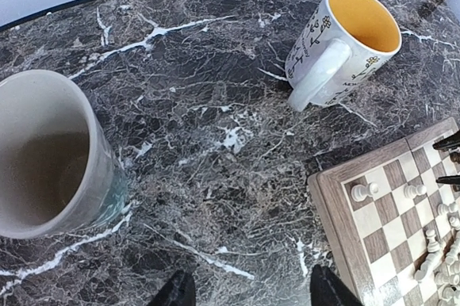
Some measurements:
How far to go forward till I'm level with the board @ (337, 208)? (in centimeters) Answer in JSON. -> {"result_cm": 14.3}
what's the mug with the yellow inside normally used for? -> It's normally used for drinking hot drinks like coffee or tea.
pointing line of jaws within 4.5 cm of the mug @ (341, 45)
Answer in JSON. -> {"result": false}
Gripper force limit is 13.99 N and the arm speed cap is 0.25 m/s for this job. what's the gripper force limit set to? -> The gripper force limit is 13.99 N.
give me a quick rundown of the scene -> A dark marble-patterned surface with white veins holds two cups and a chess board. The cup on the left is pale and plain near the top, while the one at the top right is white with a dark pattern and a yellow-orange interior. The chess board is at the lower right with some light and dark pieces on it, and dark gripper tips show at the bottom edge.
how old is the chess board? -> can't tell from the photo
